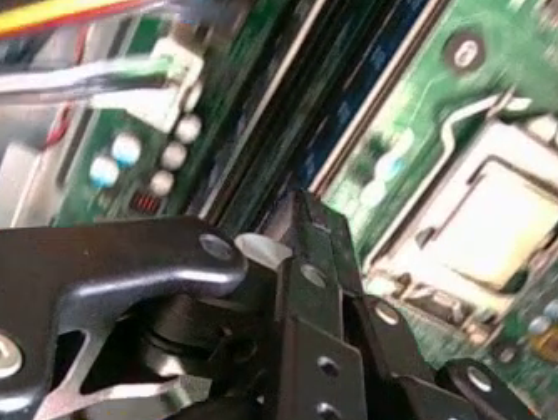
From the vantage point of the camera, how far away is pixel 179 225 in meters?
0.120

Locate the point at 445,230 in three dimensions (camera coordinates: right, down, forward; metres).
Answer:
(0.050, 0.006, 0.202)

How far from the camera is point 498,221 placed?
0.200 meters

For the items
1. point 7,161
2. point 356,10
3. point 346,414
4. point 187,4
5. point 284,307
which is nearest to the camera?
point 346,414

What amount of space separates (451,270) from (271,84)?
91 mm

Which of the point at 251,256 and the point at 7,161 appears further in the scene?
the point at 7,161

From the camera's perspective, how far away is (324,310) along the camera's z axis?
0.118 metres

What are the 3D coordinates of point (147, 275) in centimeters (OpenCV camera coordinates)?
(-2.0, 1.0, 10.2)

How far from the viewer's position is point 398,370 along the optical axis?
0.111 m

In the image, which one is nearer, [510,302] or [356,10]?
[356,10]

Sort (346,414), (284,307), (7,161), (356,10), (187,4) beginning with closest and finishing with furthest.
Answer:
(346,414), (284,307), (187,4), (356,10), (7,161)

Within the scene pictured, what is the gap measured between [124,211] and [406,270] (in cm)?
9.0

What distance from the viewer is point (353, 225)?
0.207 metres

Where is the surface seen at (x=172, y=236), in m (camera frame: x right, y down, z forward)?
(-0.018, 0.005, 0.115)

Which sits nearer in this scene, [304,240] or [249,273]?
[249,273]

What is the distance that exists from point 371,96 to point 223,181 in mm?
44

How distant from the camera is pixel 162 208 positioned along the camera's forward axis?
0.196 metres

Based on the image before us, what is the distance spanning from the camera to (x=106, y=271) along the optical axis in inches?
3.78

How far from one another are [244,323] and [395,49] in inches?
3.24

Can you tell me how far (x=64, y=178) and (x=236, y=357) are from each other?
0.117m

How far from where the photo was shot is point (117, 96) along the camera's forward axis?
0.150 meters

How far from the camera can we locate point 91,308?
0.306ft

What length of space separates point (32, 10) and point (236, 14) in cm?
4.5
